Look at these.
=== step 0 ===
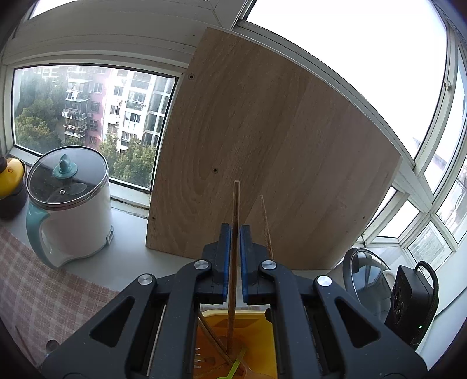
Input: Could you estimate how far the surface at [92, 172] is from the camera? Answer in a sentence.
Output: The estimated depth of the surface at [92, 172] from the camera is 226 mm.
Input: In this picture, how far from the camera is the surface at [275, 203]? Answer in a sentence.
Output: From the lens, the surface at [275, 203] is about 318 mm away.
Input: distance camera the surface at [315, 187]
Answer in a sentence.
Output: The distance between the lens and the surface at [315, 187] is 317 mm.
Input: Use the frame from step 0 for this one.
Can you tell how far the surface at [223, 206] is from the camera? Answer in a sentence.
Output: The camera sees the surface at [223, 206] at a depth of 305 mm.
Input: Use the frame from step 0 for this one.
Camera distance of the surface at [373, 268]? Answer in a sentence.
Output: The surface at [373, 268] has a depth from the camera of 323 mm.
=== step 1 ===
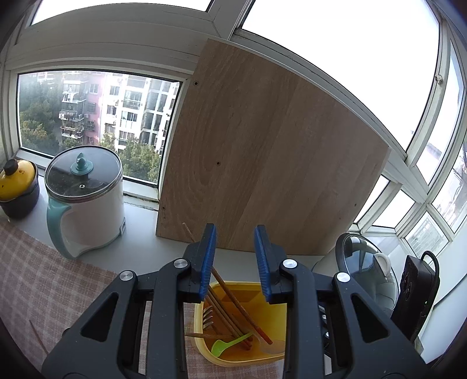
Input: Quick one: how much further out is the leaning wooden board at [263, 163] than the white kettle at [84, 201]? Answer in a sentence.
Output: With the white kettle at [84, 201] set to zero depth, the leaning wooden board at [263, 163] sits at 129 mm.
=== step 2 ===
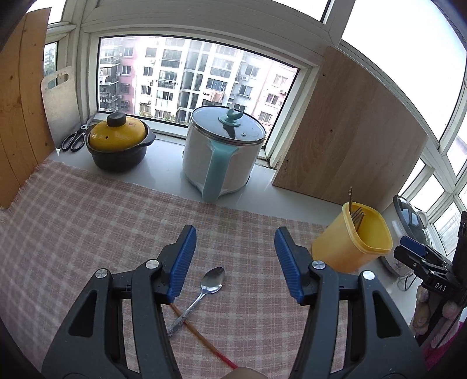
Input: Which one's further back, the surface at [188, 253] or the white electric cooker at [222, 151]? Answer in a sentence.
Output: Checking the surface at [188, 253] against the white electric cooker at [222, 151], the farther from the camera turns out to be the white electric cooker at [222, 151].
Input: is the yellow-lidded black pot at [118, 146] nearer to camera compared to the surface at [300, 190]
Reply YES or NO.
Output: YES.
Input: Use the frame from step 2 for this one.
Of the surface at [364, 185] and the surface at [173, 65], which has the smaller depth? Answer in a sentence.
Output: Looking at the surface at [364, 185] and the surface at [173, 65], what sits nearer the lens is the surface at [173, 65].
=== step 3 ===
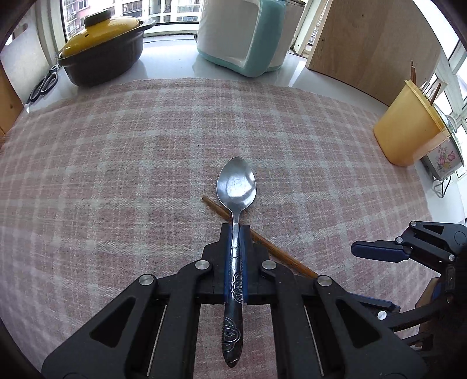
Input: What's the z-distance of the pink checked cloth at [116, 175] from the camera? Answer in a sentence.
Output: The pink checked cloth at [116, 175] has a depth from the camera of 143 mm.
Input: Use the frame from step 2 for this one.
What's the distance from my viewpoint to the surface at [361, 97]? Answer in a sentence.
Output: In camera coordinates, the surface at [361, 97] has a depth of 340 mm.
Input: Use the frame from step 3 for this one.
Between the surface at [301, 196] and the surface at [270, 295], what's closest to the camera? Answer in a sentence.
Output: Checking the surface at [301, 196] against the surface at [270, 295], the one with less depth is the surface at [270, 295].
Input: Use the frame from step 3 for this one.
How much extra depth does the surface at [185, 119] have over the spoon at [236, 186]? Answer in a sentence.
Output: How much farther the surface at [185, 119] is than the spoon at [236, 186] from the camera: 32 mm.
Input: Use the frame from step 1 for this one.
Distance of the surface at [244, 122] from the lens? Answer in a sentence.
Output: From the look of it, the surface at [244, 122] is 292 mm from the camera.
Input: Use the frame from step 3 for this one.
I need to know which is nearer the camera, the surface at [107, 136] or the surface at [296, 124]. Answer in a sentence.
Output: From the camera's viewpoint, the closer of the surface at [107, 136] and the surface at [296, 124] is the surface at [107, 136].
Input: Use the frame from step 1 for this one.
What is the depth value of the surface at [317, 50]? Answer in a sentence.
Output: From the look of it, the surface at [317, 50] is 309 mm from the camera.
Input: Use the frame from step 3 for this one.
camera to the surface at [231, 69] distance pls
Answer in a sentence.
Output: Relative to the camera, the surface at [231, 69] sits at a depth of 252 mm.
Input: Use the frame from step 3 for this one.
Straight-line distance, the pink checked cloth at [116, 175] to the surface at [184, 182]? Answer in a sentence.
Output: Going straight from the pink checked cloth at [116, 175] to the surface at [184, 182] covers 67 mm.
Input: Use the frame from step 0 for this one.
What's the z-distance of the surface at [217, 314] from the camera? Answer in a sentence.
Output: From where the picture was taken, the surface at [217, 314] is about 158 mm away.
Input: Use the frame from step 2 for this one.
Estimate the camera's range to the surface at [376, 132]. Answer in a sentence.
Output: Relative to the camera, the surface at [376, 132] sits at a depth of 387 mm.
